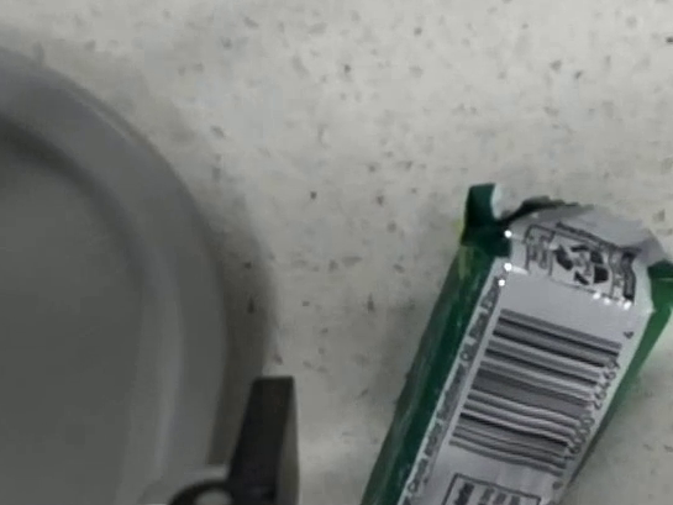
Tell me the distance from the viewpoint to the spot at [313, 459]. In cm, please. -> Depth: 21.2 cm.
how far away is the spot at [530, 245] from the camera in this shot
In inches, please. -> About 6.7 in from the camera.
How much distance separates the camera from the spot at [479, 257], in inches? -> It's about 6.7 in away.
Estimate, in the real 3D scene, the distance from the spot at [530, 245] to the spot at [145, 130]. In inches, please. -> About 3.1 in apart.
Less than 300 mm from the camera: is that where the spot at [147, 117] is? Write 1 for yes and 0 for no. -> 1
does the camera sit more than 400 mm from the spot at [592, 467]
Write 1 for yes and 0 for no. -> 0
